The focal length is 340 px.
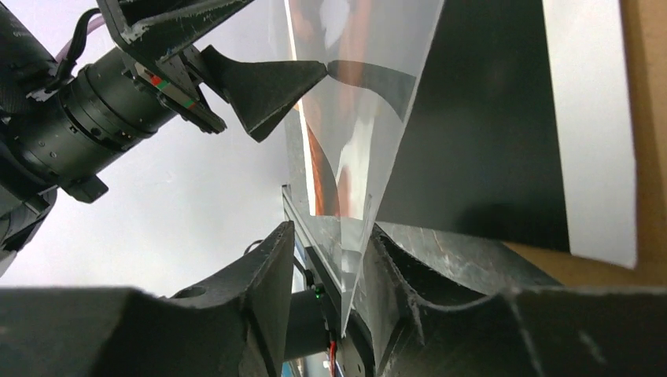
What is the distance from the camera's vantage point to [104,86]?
21.3 cm

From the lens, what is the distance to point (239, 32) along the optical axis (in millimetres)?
515

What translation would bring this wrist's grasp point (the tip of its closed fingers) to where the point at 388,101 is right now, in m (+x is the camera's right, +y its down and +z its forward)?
(0.030, -0.061, 0.021)

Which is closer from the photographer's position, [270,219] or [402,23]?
[402,23]

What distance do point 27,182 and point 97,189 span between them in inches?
1.59

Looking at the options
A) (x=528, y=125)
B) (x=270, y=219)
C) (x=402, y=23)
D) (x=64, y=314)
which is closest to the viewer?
(x=64, y=314)

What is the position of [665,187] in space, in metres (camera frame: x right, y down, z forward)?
(0.064, 0.000, 0.065)

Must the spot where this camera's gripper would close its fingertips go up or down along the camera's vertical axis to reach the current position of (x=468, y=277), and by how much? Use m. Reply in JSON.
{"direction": "down", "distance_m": 0.018}

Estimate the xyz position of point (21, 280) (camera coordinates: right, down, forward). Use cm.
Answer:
(-49.1, 14.4, 53.4)

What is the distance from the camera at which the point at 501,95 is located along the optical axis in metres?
0.099

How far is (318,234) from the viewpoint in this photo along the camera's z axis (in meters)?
0.387

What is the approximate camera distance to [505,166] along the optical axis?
0.333 ft

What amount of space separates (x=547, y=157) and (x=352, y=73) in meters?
0.148

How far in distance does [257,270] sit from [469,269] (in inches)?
3.37

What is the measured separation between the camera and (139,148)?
0.526 metres

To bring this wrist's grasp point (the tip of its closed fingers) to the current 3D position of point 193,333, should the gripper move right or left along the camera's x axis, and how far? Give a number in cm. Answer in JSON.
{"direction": "left", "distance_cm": 1.8}

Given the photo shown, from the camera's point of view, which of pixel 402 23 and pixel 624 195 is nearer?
pixel 624 195

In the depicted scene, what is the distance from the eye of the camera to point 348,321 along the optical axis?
0.295 m

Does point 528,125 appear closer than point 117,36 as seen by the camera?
Yes

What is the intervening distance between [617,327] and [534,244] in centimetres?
7.1

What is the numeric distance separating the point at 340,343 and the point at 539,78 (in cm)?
29.0

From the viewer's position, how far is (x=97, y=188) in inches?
10.18

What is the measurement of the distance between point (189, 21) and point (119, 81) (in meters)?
0.080

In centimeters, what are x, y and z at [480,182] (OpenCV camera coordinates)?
(5.0, -0.2, 11.3)

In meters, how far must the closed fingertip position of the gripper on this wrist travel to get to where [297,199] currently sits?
0.341

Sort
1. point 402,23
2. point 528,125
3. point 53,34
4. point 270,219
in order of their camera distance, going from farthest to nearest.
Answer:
point 270,219
point 53,34
point 402,23
point 528,125

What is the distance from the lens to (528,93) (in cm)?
9.0
